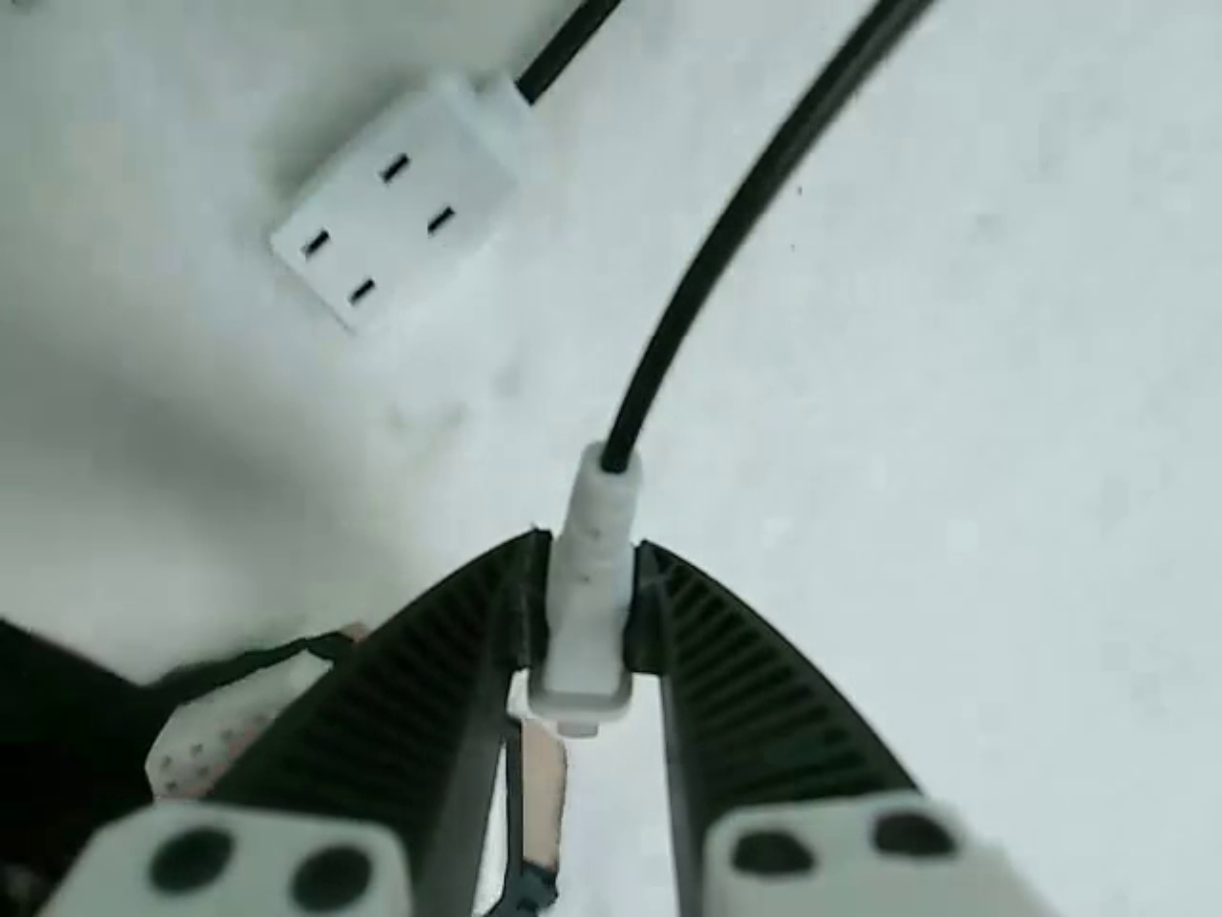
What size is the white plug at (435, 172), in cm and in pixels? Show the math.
True size: about 5.7 cm
Edges: (313, 288), (520, 93)
Size in pixels = sqrt((520 - 313)^2 + (288 - 93)^2) = 284 px
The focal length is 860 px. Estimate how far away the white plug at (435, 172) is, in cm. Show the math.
Distance from the camera = focal length * true size / size in pixels = 860 * 5.7 / 284 = 17.3 cm
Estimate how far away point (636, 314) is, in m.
0.193
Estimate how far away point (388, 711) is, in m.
0.096
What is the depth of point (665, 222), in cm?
18.4
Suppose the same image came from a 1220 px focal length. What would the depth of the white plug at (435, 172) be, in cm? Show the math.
Distance from the camera = focal length * true size / size in pixels = 1220 * 5.7 / 284 = 24.5 cm
